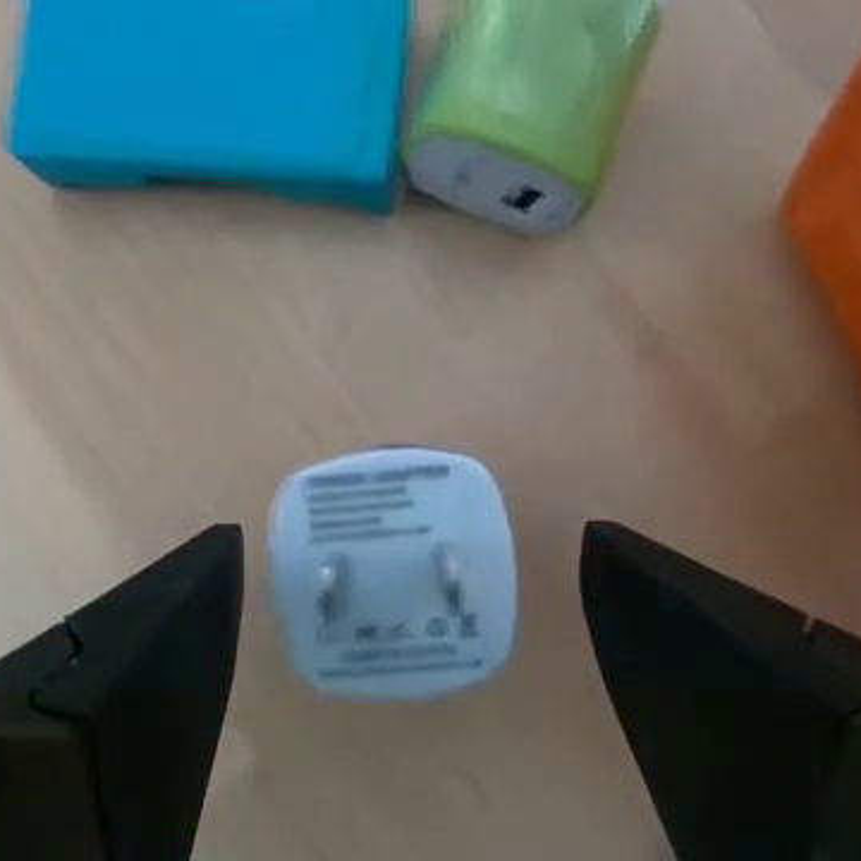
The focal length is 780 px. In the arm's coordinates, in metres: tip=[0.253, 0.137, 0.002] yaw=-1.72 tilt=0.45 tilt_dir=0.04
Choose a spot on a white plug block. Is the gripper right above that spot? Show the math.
White plug block: pixel (391, 575)
Going straight down, the gripper lands at: (423, 557)
Gap right in the image ≈ -0.004 m
Gap up in the image ≈ -0.001 m
Image right, in the arm's axes = (cos(yaw), sin(yaw)) = (cos(-1.72), sin(-1.72)) = (-0.149, -0.989)
Image up, in the arm's axes = (-sin(yaw), cos(yaw)) = (0.989, -0.149)
Move = gap right * image right + gap up * image up = -0.004 * (-0.149, -0.989) + (-0.001) * (0.989, -0.149) = (0.000, 0.004) m
Target = tip + move = (0.253, 0.137) + (0.000, 0.004) = (0.253, 0.141) m
Distance to move = sqrt(0.000^2 + 0.004^2) = 0.004 m
Lined up (within 0.02 m)? 0.004 < 0.02, so yes
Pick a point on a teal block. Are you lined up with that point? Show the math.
Teal block: pixel (214, 96)
Going straight down, the gripper lands at: (423, 557)
Gap right in the image ≈ -0.032 m
Gap up in the image ≈ 0.071 m
Image right, in the arm's axes = (cos(yaw), sin(yaw)) = (cos(-1.72), sin(-1.72)) = (-0.149, -0.989)
Image up, in the arm's axes = (-sin(yaw), cos(yaw)) = (0.989, -0.149)
Move = gap right * image right + gap up * image up = -0.032 * (-0.149, -0.989) + 0.071 * (0.989, -0.149) = (0.075, 0.021) m
Target = tip + move = (0.253, 0.137) + (0.075, 0.021) = (0.328, 0.158) m
Distance to move = sqrt(0.075^2 + 0.021^2) = 0.078 m
Lined up (within 0.02 m)? 0.078 >= 0.02, so no
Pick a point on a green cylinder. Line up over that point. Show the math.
Green cylinder: pixel (529, 108)
Going straight down, the gripper lands at: (423, 557)
Gap right in the image ≈ 0.014 m
Gap up in the image ≈ 0.061 m
Image right, in the arm's axes = (cos(yaw), sin(yaw)) = (cos(-1.72), sin(-1.72)) = (-0.149, -0.989)
Image up, in the arm's axes = (-sin(yaw), cos(yaw)) = (0.989, -0.149)
Move = gap right * image right + gap up * image up = 0.014 * (-0.149, -0.989) + 0.061 * (0.989, -0.149) = (0.058, -0.023) m
Target = tip + move = (0.253, 0.137) + (0.058, -0.023) = (0.311, 0.114) m
Distance to move = sqrt(0.058^2 + (-0.023)^2) = 0.062 m
Lined up to begin with (within 0.02 m)? 0.062 >= 0.02, so no
